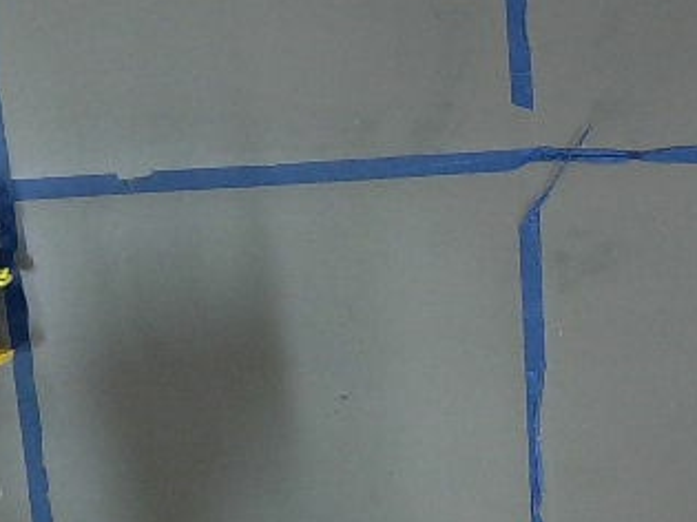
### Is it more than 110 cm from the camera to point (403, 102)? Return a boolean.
false

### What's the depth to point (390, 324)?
48.7 cm

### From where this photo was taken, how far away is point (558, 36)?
45.6 cm

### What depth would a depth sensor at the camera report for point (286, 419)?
50.0 cm

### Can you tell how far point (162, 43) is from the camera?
47.9 cm

